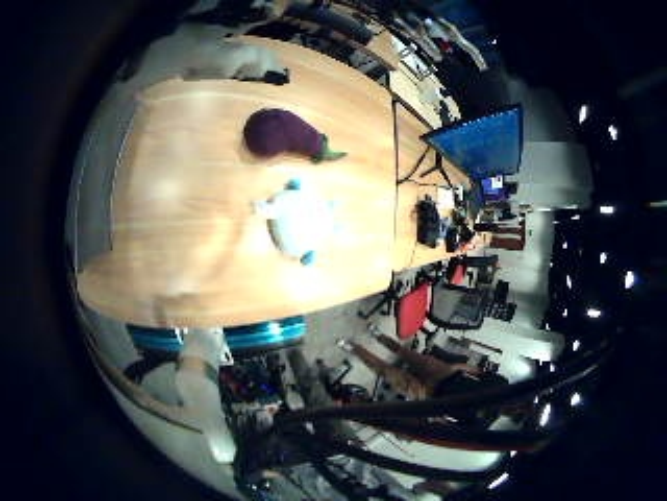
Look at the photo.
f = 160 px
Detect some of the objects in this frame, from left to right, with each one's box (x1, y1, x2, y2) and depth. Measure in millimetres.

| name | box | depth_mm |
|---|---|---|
| white and blue toy | [254, 180, 336, 265] | 247 |
| red chair | [359, 276, 431, 340] | 1077 |
| black office chair | [442, 255, 498, 286] | 1467 |
| red chair | [446, 259, 467, 286] | 1676 |

